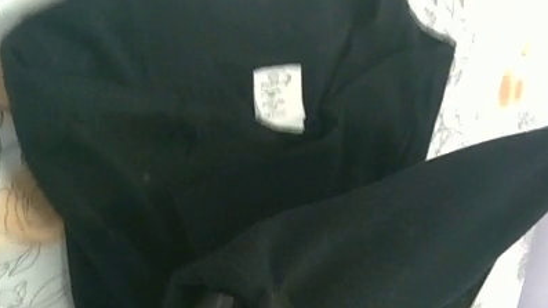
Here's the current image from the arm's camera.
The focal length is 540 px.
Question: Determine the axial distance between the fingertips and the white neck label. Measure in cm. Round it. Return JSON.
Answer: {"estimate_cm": 13}

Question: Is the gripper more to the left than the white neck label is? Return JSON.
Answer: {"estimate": true}

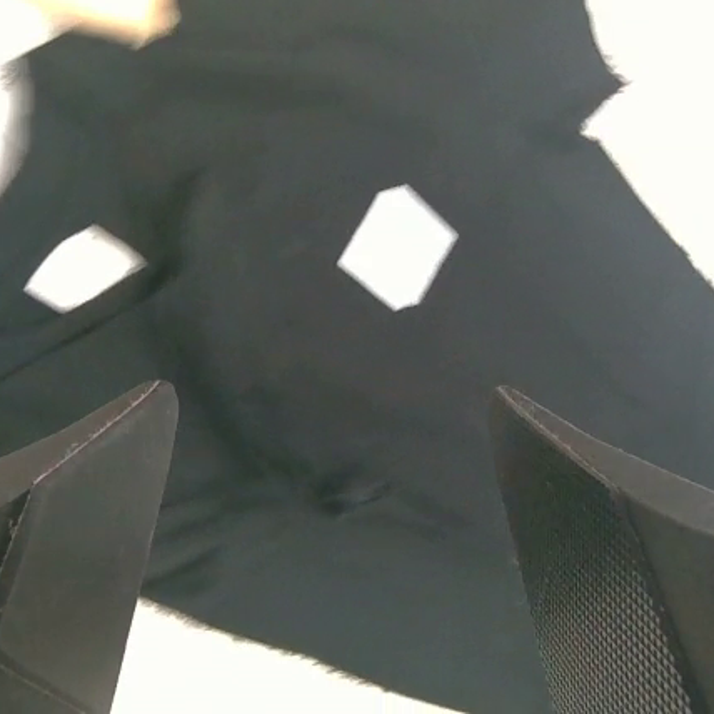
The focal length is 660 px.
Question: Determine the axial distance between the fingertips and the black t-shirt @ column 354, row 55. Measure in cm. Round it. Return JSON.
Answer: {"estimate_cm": 23}

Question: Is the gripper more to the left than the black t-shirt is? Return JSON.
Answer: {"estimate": true}

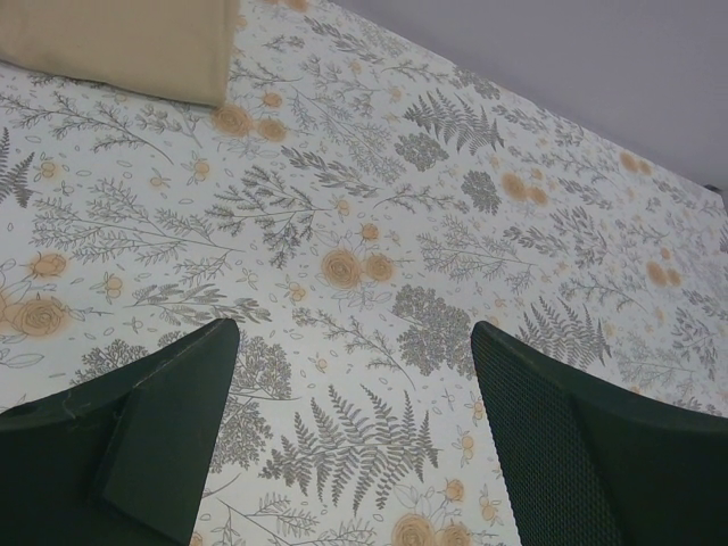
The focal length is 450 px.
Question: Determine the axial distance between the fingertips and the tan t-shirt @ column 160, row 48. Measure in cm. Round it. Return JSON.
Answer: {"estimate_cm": 34}

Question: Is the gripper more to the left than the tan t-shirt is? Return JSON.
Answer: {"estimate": false}

